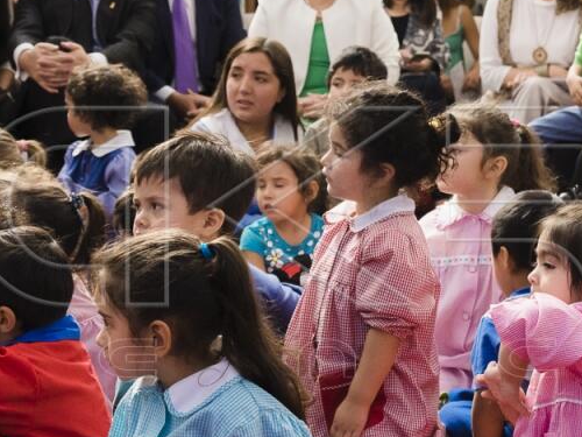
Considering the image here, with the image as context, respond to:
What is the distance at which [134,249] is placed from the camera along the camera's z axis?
2415 millimetres

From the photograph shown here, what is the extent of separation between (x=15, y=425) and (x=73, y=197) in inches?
41.4

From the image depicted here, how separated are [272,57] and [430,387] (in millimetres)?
1602

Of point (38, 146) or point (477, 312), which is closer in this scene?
point (477, 312)

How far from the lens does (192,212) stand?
3319 mm

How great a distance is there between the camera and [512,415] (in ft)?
9.84

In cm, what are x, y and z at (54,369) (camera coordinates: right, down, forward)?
(-42, 27, 263)

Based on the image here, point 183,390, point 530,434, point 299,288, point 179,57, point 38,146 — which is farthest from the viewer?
point 179,57

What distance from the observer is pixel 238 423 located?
2353 mm

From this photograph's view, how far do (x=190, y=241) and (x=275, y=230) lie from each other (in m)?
1.41

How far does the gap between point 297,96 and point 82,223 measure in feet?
5.37

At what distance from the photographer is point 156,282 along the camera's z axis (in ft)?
7.83

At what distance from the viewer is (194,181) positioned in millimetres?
3310

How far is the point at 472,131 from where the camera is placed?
149 inches

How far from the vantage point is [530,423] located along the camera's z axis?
290 centimetres

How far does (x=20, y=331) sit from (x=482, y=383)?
958 millimetres

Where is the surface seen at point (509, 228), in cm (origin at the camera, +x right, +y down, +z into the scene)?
(50, 2, 335)

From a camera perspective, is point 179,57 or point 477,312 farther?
point 179,57

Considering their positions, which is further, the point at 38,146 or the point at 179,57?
the point at 179,57

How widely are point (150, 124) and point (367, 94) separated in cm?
216

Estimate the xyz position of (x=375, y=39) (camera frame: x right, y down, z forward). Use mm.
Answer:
(303, -644, 5297)

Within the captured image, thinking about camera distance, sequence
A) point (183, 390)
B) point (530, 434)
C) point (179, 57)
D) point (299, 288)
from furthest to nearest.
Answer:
point (179, 57) → point (299, 288) → point (530, 434) → point (183, 390)

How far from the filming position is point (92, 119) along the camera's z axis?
448 cm
